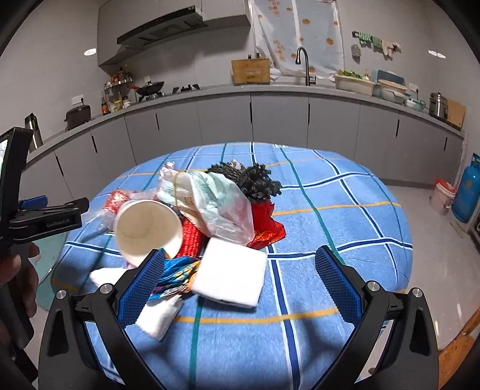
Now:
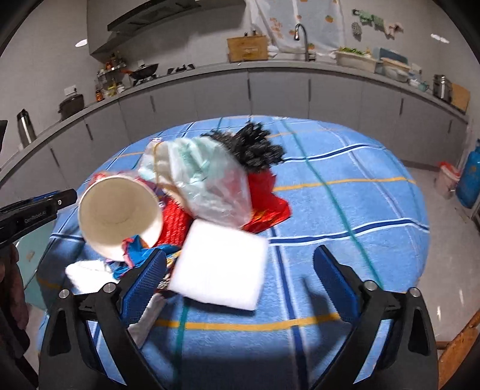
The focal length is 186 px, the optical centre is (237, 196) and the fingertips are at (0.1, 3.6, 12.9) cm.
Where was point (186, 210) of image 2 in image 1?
[202, 230]
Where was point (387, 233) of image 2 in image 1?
[367, 250]
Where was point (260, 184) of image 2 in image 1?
[261, 211]
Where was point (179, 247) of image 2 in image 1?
[195, 258]
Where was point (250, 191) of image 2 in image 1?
[253, 216]
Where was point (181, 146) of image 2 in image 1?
[200, 178]
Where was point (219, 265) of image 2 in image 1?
[229, 272]
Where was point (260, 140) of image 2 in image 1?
[263, 177]
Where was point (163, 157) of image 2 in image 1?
[183, 185]
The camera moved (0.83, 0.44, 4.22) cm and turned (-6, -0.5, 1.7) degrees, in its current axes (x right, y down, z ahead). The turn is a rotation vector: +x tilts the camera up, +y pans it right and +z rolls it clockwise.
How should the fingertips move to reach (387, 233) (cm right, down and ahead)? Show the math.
In image 1: (367, 250)
Lens distortion: too large to triangulate
Estimated depth ≈ 13.9 cm
Right of the camera ≈ 15.1 cm
Down from the camera ≈ 3.7 cm
From the fingertips = (right, down, depth) − fingertips = (15.1, 3.7, 13.9) − (0.1, 3.6, 12.9) = (15.0, 0.1, 1.0) cm
Between the fingers? no
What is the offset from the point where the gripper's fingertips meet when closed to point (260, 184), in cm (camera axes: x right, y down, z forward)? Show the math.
In image 1: (261, 211)
Lens distortion: small
With the camera's turn undone = (261, 211) rotated by (6, 0.5, -1.7) degrees = (263, 191)
Disparity in y = 191 − 184 = 7 px, too small to triangulate
Estimated depth ≈ 16.3 cm
Right of the camera = (x − centre x) × depth / focal length = (260 − 237) × 16.3 / 186 = 2.0 cm
Down from the camera = (y − centre y) × depth / focal length = (184 − 196) × 16.3 / 186 = -1.1 cm
From the fingertips = (right, down, depth) − fingertips = (2.0, -1.1, 16.3) − (0.1, 3.6, 12.9) = (1.9, -4.7, 3.4) cm
Between the fingers? no
